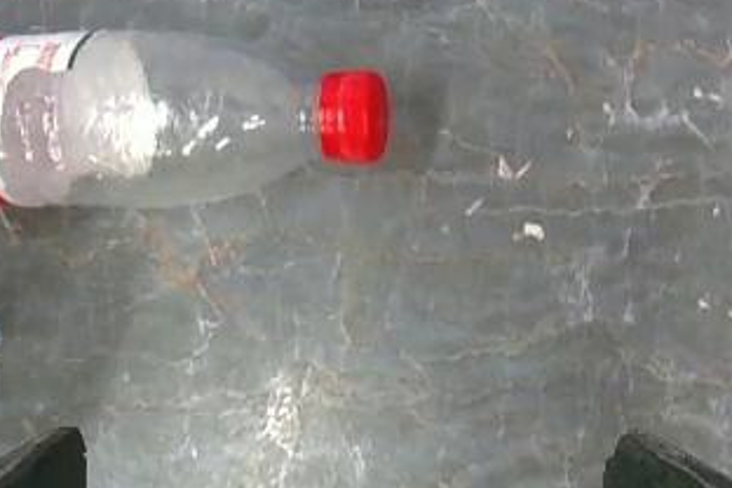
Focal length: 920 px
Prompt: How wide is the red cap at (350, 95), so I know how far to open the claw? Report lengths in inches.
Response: 0.9 inches

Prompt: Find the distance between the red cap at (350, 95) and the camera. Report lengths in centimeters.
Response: 30.4 centimeters

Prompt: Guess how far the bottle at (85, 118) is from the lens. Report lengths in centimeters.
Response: 31.2 centimeters

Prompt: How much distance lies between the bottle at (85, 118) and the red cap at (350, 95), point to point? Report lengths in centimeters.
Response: 9.1 centimeters

